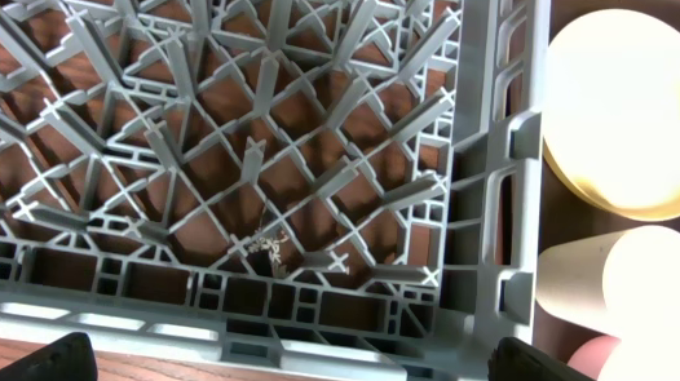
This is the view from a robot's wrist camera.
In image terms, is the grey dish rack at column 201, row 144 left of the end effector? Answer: yep
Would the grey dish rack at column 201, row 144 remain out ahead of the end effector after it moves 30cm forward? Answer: nope
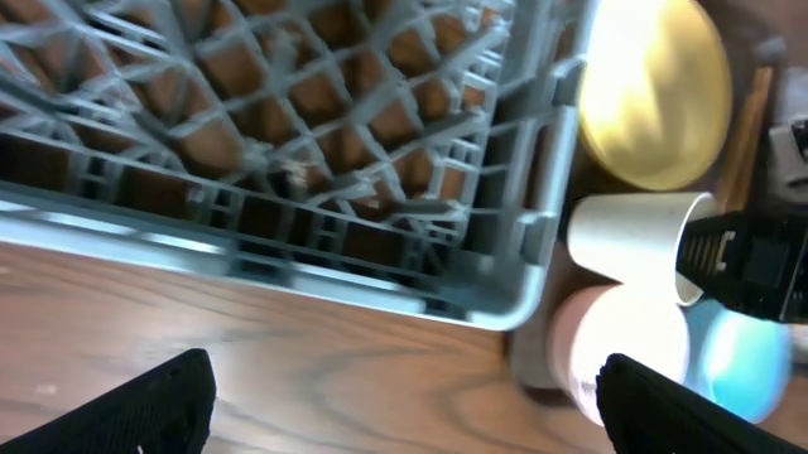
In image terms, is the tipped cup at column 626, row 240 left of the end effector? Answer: nope
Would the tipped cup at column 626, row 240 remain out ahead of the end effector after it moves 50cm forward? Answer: nope
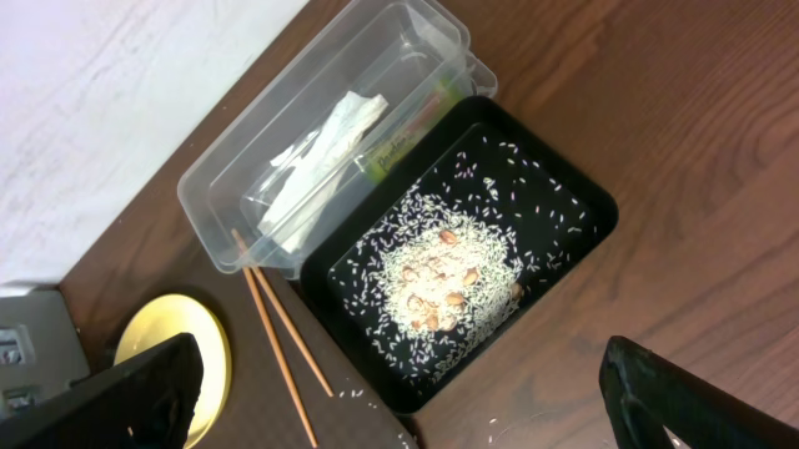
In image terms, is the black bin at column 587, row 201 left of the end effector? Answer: nope
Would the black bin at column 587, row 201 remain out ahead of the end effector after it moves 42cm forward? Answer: nope
